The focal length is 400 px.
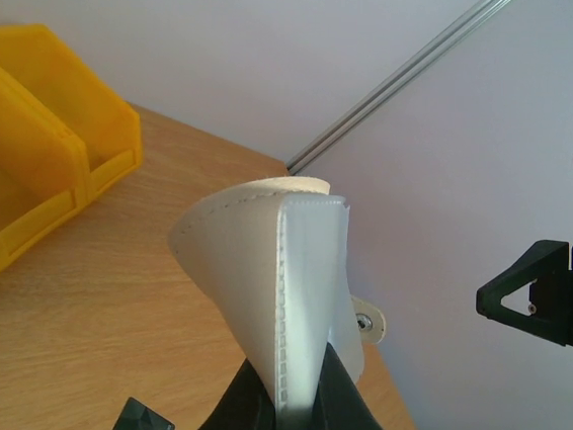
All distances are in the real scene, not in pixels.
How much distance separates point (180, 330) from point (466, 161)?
60.1 centimetres

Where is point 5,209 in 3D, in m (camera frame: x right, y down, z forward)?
(-0.263, -0.005, 0.369)

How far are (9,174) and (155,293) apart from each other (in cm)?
18.8

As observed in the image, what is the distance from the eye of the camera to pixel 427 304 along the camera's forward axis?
2.474 ft

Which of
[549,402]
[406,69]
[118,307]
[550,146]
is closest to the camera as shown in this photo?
[118,307]

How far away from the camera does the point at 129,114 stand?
1.548 feet

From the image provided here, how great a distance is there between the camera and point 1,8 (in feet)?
1.468

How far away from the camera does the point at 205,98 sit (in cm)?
68.4

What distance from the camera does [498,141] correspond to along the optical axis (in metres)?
0.723

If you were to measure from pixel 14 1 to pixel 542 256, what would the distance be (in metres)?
0.571

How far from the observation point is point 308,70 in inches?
28.66

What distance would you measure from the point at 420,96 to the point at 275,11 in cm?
37.2

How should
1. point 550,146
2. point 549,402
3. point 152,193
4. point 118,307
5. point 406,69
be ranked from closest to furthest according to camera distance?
1. point 118,307
2. point 152,193
3. point 549,402
4. point 550,146
5. point 406,69

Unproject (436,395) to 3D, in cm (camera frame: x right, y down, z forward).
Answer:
(28.0, 33.6, 72.5)

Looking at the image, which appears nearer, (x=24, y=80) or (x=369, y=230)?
(x=24, y=80)

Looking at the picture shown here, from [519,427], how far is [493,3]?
2.492 ft

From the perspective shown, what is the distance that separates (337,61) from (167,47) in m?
0.317

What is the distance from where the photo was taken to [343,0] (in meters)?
0.628

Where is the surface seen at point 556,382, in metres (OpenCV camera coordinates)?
(0.437, 0.272, 0.628)

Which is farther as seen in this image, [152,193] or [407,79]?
[407,79]

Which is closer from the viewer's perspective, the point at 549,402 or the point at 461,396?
the point at 549,402

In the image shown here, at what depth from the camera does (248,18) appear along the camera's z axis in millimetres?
587

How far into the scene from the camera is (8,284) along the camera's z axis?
33.4 centimetres
